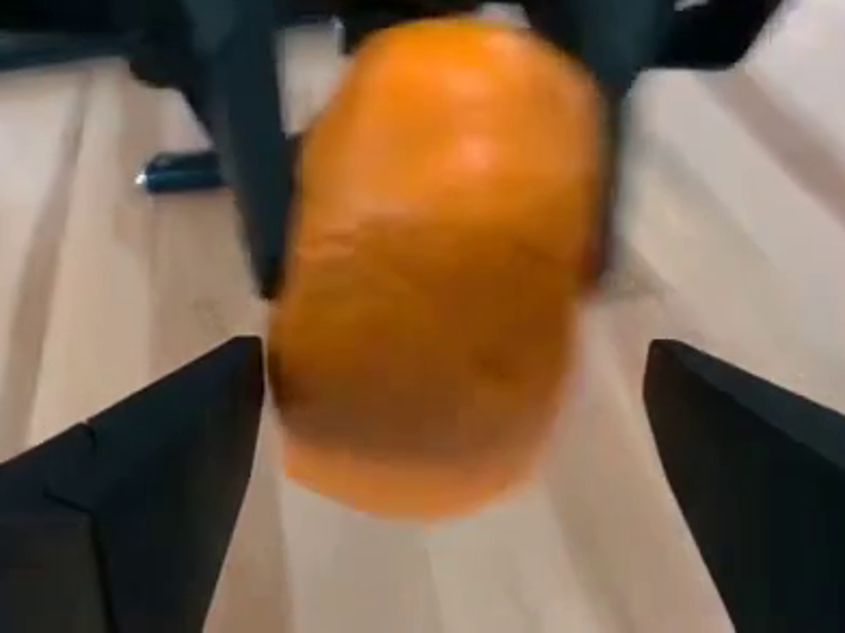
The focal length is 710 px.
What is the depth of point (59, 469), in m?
0.065
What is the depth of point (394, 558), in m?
0.220
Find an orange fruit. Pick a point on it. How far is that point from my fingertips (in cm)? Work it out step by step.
Where the fingertips would meet: at (459, 369), depth ≈ 10.9 cm
Orange fruit: at (448, 160), depth ≈ 8.9 cm
Forward = object depth - fingertip depth = 8.9 - 10.9 = -2.0 cm
Right of the fingertips ≈ -0.3 cm
Down from the fingertips ≈ -3.0 cm
Total distance = sqrt(forward^2 + right^2 + down^2) = sqrt((-2.0)^2 + (-0.3)^2 + (-3.0)^2) = 3.6 cm
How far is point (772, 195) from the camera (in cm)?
33.3
